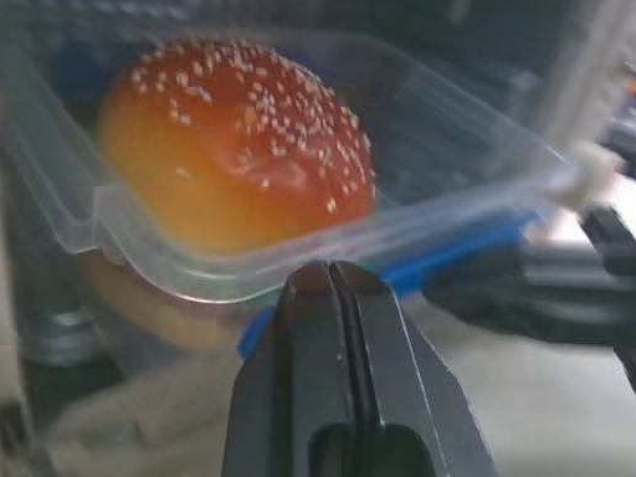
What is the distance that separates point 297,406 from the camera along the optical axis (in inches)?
2.35

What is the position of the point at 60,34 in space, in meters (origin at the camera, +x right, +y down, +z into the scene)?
(-0.131, -0.104, 0.242)

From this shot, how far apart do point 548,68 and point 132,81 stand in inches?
7.86

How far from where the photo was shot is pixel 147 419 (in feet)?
0.477

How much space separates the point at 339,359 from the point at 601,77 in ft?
0.744

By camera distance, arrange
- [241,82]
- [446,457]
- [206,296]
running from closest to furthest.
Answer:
[446,457] → [206,296] → [241,82]

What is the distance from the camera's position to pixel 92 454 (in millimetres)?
130

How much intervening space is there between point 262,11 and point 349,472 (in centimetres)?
29.7

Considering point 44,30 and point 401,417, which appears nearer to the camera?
point 401,417

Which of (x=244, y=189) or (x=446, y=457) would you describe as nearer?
(x=446, y=457)

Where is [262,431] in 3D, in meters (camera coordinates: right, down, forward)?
(-0.007, 0.024, 0.060)

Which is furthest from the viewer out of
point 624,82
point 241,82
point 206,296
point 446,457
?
point 624,82

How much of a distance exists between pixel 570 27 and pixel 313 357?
23.8 cm

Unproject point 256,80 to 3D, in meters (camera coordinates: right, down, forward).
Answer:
(-0.020, -0.051, 0.159)

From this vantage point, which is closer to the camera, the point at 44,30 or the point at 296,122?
the point at 296,122

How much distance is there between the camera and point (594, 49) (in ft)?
0.758

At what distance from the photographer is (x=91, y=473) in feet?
0.414

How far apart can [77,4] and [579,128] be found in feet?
0.838

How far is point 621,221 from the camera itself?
0.234m

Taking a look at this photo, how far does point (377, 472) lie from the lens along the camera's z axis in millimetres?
61

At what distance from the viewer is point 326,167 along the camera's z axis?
0.516 ft

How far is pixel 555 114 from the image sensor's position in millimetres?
247

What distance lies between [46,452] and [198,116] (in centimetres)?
10.0
